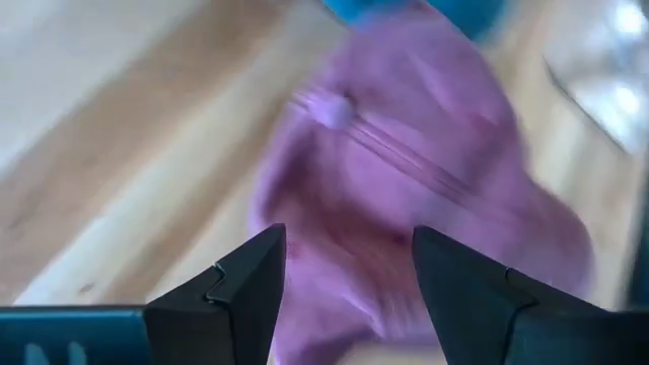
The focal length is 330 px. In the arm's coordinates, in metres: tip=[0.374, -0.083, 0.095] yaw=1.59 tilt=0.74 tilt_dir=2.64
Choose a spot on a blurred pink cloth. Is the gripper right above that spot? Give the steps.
Blurred pink cloth: at (407, 183)
Spot straight below the gripper: (308, 252)
Gap right in the image ≈ 0.044 m
Gap up in the image ≈ 0.034 m
Image right, in the arm's axes = (cos(yaw), sin(yaw)) = (cos(1.59), sin(1.59)) = (-0.019, 1.000)
Image up, in the arm's axes = (-sin(yaw), cos(yaw)) = (-1.000, -0.019)
Move = gap right * image right + gap up * image up = 0.044 * (-0.019, 1.000) + 0.034 * (-1.000, -0.019) = (-0.035, 0.043) m
Goal = tip + move = (0.374, -0.083) + (-0.035, 0.043) = (0.339, -0.040) m
Distance to move = sqrt((-0.035)^2 + 0.043^2) = 0.055 m
Lined up (within 0.02 m)? 0.055 >= 0.02, so no
